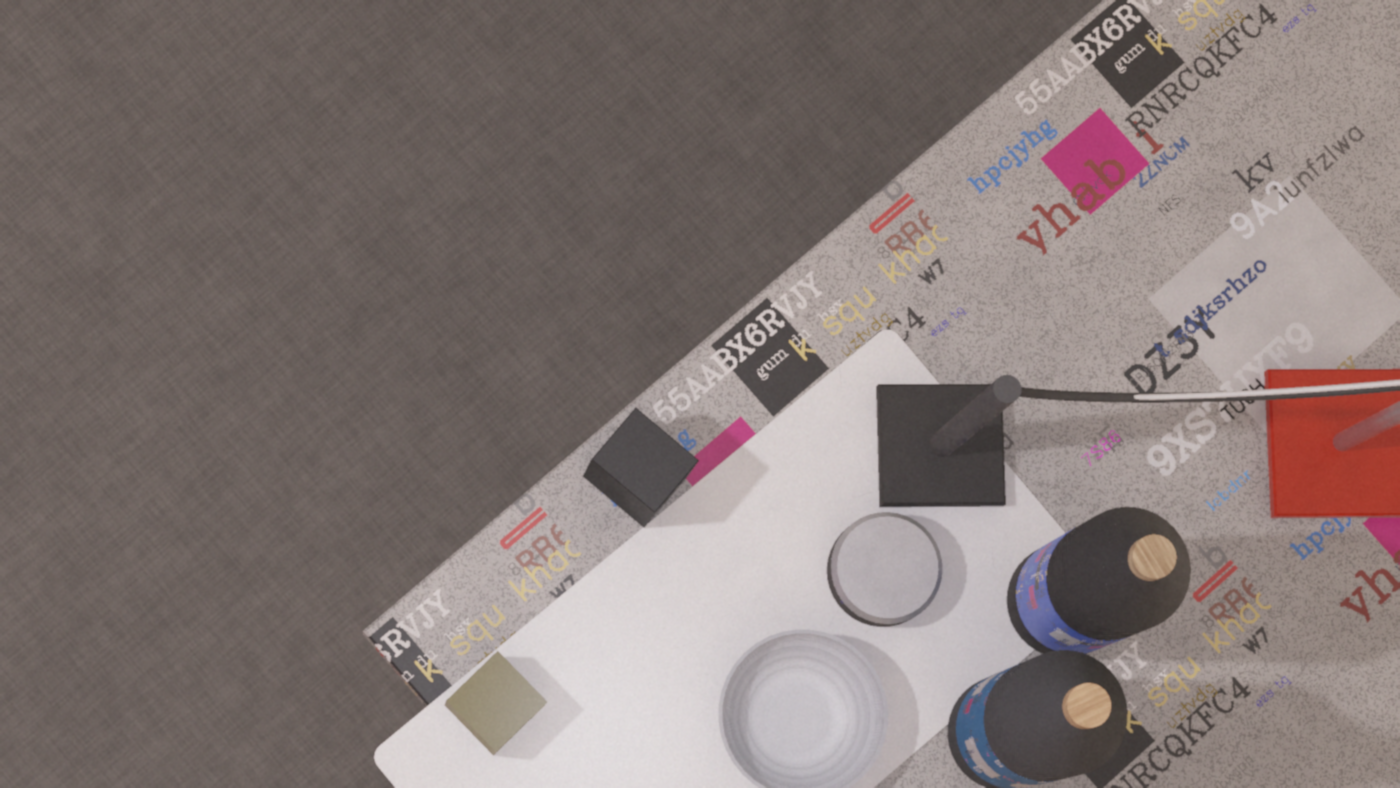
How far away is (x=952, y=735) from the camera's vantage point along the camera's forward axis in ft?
8.688

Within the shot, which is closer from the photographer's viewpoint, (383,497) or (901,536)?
(901,536)

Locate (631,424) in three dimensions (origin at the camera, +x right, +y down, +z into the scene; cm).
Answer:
(-5.0, 2.2, 258.7)

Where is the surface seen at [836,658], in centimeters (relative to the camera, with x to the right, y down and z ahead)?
(10.3, 19.9, 265.3)

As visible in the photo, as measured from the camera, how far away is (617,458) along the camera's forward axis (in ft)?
8.470

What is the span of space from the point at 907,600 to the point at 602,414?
0.762 m

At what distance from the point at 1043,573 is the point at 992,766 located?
0.145 m

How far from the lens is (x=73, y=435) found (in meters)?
3.302

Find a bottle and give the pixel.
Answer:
[1100,582]

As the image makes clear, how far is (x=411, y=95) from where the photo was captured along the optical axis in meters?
3.385

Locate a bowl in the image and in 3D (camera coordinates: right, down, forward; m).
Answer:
(803, 712), at (0.078, 0.241, 2.658)

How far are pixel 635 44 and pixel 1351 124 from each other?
868 mm

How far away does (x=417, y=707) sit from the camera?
3295mm

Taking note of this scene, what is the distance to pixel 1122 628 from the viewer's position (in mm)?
2457

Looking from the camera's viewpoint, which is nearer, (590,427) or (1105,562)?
(1105,562)

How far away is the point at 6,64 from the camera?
3351 millimetres

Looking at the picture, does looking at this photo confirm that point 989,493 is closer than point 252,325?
Yes

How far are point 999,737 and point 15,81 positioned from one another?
4.407 ft

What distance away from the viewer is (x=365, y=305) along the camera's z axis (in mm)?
3349
